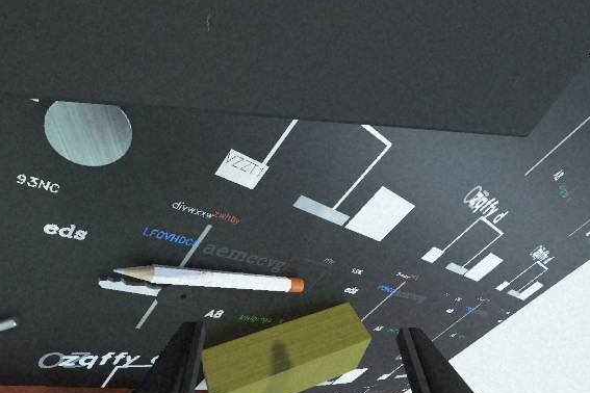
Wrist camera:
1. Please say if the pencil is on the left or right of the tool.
Left.
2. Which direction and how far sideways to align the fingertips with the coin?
Left: 7.1 centimetres.
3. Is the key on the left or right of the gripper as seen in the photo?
Left.
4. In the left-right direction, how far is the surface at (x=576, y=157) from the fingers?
Right: 22.0 centimetres.
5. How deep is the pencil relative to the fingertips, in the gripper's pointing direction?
5.6 centimetres.
